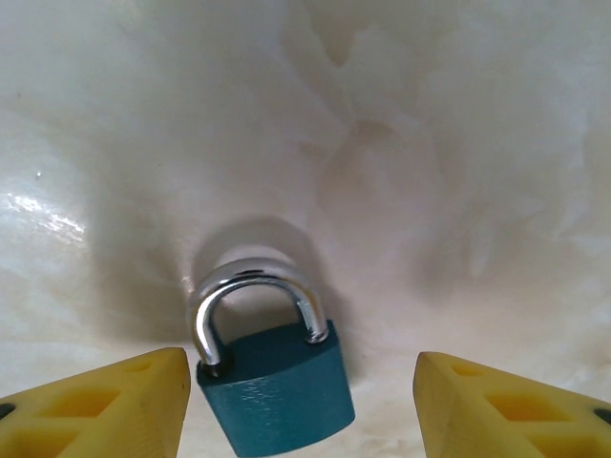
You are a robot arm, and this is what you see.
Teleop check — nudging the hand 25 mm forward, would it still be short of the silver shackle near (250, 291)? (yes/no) No
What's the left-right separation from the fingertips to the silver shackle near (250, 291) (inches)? Around 0.5 in to the left.
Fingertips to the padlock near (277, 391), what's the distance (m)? It's 0.008 m.
